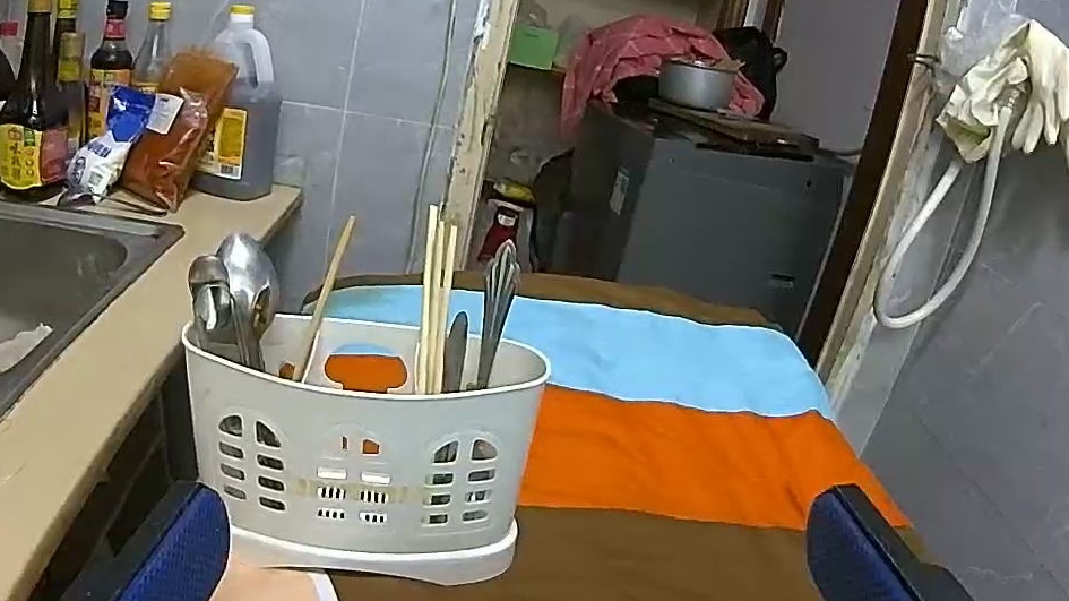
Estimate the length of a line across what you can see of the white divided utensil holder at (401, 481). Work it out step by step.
True size ~ 13.6 cm
Opposite edges: (342, 569), (369, 321)
Apparent size = sqrt((369 - 342)**2 + (569 - 321)**2) = 249 px
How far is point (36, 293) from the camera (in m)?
0.693
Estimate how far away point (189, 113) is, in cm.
77.1
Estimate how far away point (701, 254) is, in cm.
143.4
